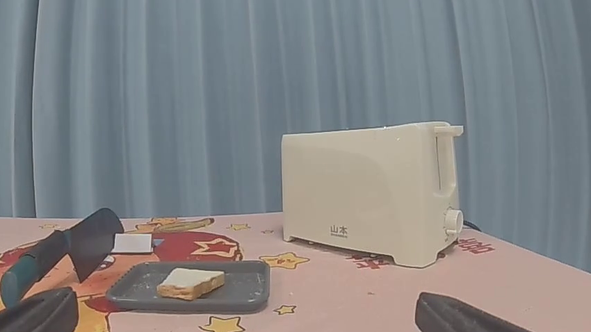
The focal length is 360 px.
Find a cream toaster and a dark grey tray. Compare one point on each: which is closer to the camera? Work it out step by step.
Cream toaster: at (372, 187), depth ~ 40.6 cm
Dark grey tray: at (135, 299), depth ~ 30.5 cm
Compare the depths: 30.5 < 40.6
Answer: dark grey tray
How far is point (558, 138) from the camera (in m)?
1.236
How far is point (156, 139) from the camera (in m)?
1.235
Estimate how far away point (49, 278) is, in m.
0.378
